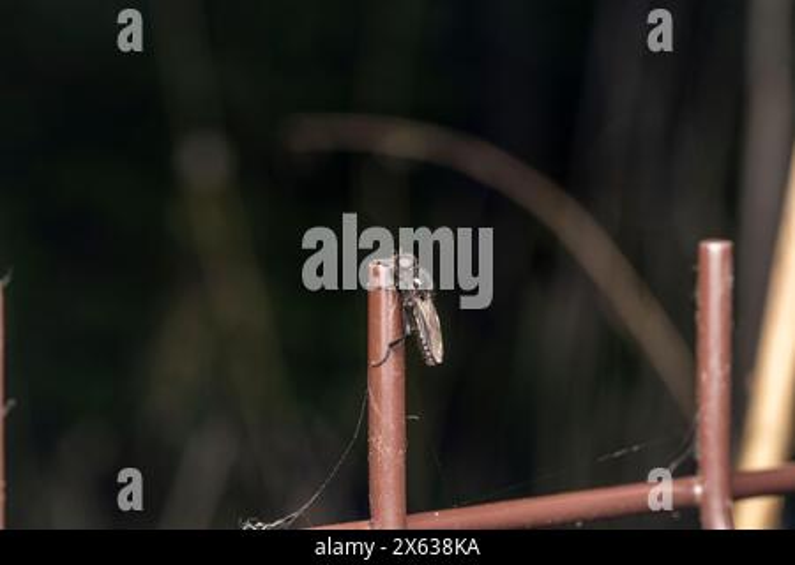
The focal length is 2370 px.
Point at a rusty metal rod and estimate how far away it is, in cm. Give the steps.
Position in the image: (714, 382)
Edge pixels: (714, 241), (714, 527)
Apparent size = 527 - 241 = 286 px
Physical size: about 2.3 cm
Distance from the camera = focal length * physical size / apparent size = 2370 * 2.3 / 286 = 19.1 cm
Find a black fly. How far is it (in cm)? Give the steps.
Position in the image: (417, 309)
Edge pixels: (407, 253), (428, 364)
Apparent size = sqrt((428 - 407)^2 + (364 - 253)^2) = 113 px
Physical size: about 1.0 cm
Distance from the camera = focal length * physical size / apparent size = 2370 * 1.0 / 113 = 21.0 cm
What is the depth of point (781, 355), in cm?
27.4
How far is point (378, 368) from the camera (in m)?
0.172
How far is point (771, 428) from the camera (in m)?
0.278
